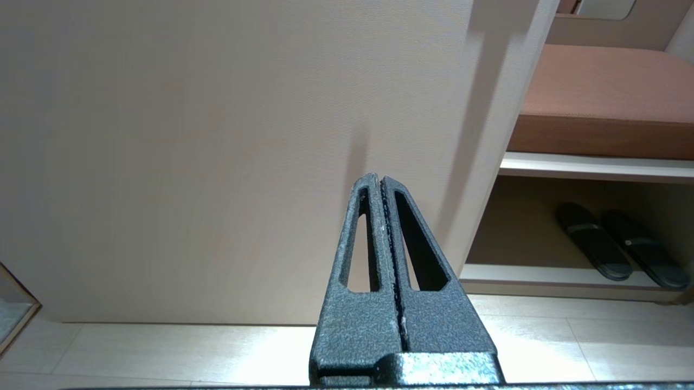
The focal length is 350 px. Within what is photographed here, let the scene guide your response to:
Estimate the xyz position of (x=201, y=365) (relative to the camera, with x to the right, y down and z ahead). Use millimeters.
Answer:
(-320, 366, 784)

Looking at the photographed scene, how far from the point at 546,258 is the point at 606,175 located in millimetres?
362

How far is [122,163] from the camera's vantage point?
54.9cm

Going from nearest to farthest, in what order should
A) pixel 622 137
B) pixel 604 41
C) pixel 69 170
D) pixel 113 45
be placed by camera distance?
pixel 113 45, pixel 69 170, pixel 622 137, pixel 604 41

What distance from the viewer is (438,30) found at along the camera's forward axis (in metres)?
0.428

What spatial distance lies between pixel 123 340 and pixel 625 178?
3.737ft

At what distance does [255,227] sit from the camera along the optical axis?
0.640m

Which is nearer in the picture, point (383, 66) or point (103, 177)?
point (383, 66)

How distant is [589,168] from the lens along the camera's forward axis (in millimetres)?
679

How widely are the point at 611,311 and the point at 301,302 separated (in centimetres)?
81.3

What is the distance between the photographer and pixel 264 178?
1.870ft

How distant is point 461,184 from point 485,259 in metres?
0.458

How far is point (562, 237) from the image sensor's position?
1.015 m

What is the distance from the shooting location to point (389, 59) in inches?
17.72

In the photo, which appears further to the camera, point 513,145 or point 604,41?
point 604,41

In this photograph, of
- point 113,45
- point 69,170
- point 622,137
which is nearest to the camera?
point 113,45

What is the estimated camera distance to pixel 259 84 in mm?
469

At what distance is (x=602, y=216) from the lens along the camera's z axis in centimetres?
105.4

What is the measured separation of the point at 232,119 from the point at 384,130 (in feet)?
0.719

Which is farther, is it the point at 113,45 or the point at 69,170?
the point at 69,170

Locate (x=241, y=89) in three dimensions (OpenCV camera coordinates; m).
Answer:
(-0.139, -0.153, 0.473)

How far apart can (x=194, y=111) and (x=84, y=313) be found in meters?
0.644

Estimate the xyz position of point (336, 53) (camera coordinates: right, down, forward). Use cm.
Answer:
(-1.0, -18.8, 44.4)
